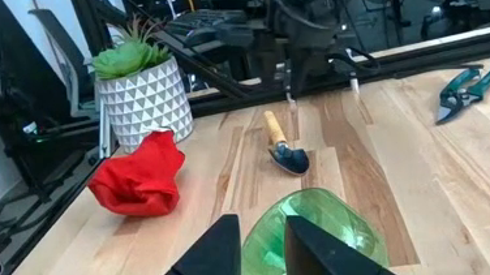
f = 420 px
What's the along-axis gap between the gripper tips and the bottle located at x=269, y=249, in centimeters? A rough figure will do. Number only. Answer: 14
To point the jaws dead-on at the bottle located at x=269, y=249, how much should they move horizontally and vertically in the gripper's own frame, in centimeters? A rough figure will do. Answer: 2 right, 9 down
